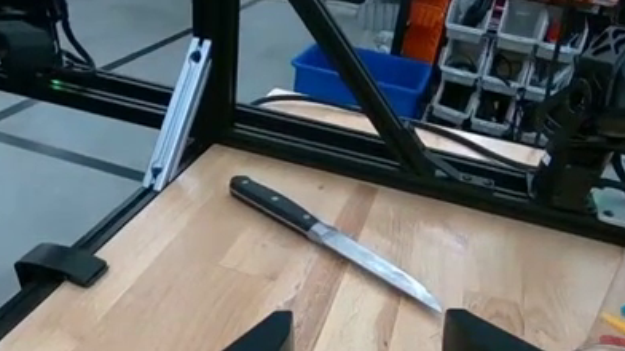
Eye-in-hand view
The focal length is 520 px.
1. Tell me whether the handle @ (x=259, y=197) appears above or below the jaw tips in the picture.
Above
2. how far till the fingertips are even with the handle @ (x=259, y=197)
Around 343 mm
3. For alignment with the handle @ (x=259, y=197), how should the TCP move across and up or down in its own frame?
62 mm left, 67 mm down
